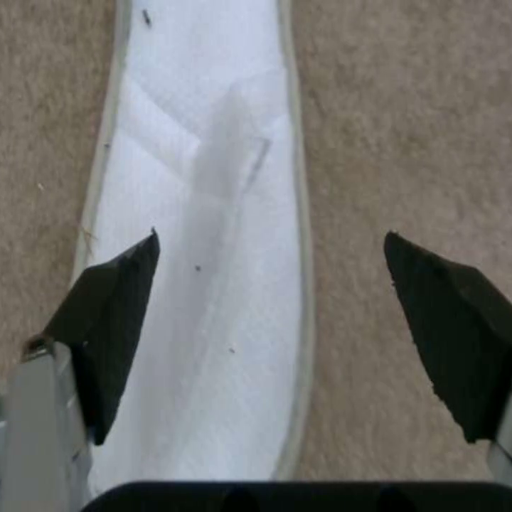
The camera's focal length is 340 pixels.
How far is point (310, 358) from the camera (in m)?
0.169
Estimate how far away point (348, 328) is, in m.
0.174
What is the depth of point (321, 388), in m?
0.169
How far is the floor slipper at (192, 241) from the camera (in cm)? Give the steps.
Physical size ≈ 11.1 cm
Edge pixels: (76, 250), (307, 233)
Size in pixels = √((307 - 76)² + (250 - 233)²) = 232 px
Depth = focal length × physical size / size in pixels = 340 × 11.1 / 232 = 16.3 cm
